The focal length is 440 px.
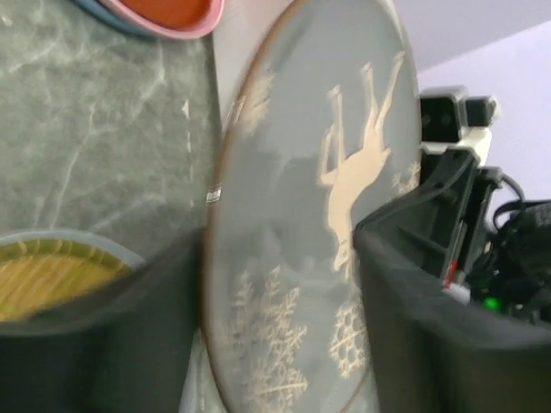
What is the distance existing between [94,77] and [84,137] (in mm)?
60

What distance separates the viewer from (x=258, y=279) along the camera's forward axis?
0.534 ft

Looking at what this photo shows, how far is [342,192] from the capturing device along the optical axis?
0.221 meters

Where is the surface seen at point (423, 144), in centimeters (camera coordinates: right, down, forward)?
(12.2, -5.1, 34.9)

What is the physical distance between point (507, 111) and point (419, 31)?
0.811 feet

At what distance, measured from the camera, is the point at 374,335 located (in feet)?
0.397

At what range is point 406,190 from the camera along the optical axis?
0.954ft

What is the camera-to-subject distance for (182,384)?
126 millimetres

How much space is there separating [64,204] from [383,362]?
302 mm

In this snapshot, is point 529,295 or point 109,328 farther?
point 529,295

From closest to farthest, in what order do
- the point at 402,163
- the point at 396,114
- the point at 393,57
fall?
1. the point at 393,57
2. the point at 396,114
3. the point at 402,163

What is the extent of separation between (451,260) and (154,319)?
0.237 metres

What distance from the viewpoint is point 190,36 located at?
423mm

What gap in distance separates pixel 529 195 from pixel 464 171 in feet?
2.112

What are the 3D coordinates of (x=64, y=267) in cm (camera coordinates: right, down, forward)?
(-13.1, 3.7, 27.9)

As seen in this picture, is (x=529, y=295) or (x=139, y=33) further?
(x=139, y=33)

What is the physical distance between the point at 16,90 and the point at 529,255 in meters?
0.418

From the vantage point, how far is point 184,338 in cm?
12.5

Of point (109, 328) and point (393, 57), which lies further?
point (393, 57)

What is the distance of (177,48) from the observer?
0.481 m

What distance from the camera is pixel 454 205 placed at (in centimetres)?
29.3

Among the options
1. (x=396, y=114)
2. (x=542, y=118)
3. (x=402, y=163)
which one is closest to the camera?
(x=396, y=114)

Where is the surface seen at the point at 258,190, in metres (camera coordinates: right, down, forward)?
(-0.006, -0.006, 0.154)
